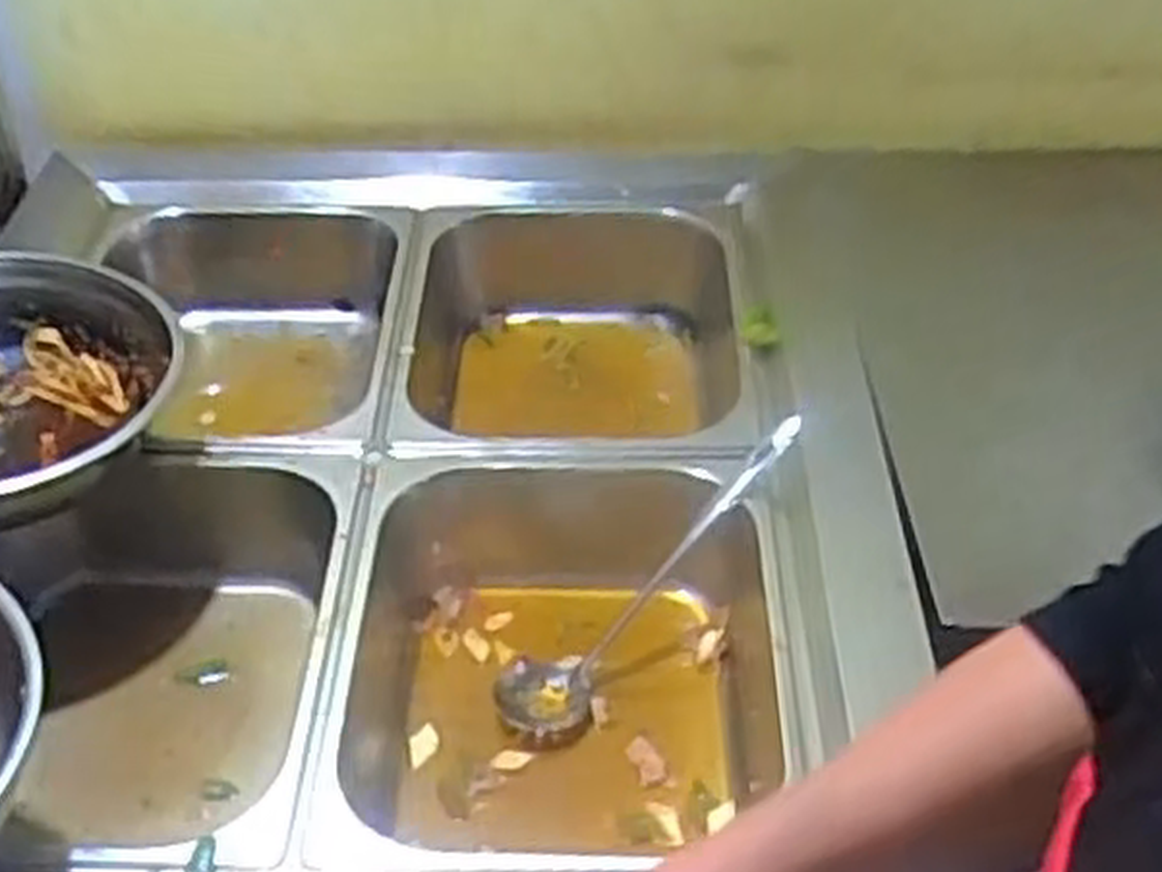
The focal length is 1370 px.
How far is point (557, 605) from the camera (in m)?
0.781
